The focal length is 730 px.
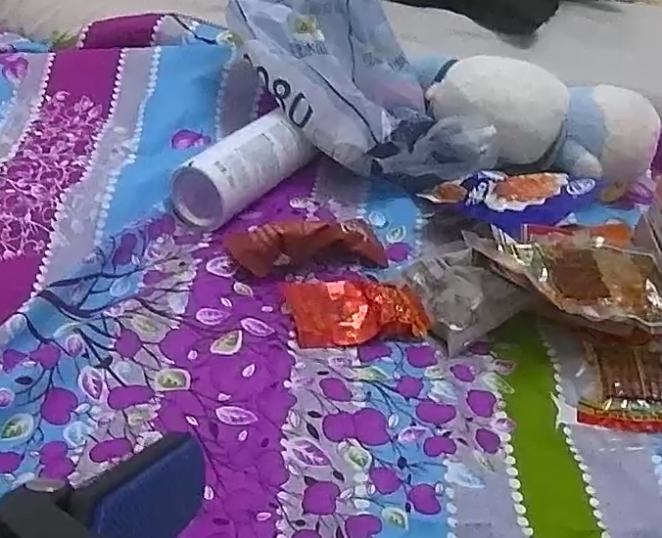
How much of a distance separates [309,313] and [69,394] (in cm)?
17.2

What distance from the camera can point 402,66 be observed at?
708 mm

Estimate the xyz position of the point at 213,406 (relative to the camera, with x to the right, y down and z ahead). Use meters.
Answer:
(-0.070, 0.080, 0.422)

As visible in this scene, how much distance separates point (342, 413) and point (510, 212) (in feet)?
0.723

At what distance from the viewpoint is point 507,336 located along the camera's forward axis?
52.0 centimetres

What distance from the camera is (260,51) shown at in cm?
64.0

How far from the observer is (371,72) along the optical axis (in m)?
0.688

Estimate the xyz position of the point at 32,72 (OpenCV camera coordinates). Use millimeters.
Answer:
(-321, -204, 715)

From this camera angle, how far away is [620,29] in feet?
3.339

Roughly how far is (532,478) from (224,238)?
0.975ft

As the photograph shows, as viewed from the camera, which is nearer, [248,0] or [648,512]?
[648,512]

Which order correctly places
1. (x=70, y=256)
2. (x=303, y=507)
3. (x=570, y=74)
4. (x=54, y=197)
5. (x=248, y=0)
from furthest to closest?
(x=570, y=74) > (x=248, y=0) > (x=54, y=197) > (x=70, y=256) > (x=303, y=507)

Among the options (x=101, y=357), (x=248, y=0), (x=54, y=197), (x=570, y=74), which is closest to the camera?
(x=101, y=357)

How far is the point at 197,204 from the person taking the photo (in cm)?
57.6

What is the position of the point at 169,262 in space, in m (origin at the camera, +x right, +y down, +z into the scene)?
(-0.119, -0.005, 0.534)

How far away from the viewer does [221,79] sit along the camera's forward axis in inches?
27.82

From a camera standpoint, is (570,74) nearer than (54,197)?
No

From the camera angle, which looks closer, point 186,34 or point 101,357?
point 101,357

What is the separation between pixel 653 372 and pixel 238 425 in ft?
1.008

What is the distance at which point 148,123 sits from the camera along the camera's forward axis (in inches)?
26.52

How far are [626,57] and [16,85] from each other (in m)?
0.764

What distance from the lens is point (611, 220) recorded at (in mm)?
669

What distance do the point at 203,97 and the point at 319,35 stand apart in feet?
0.421
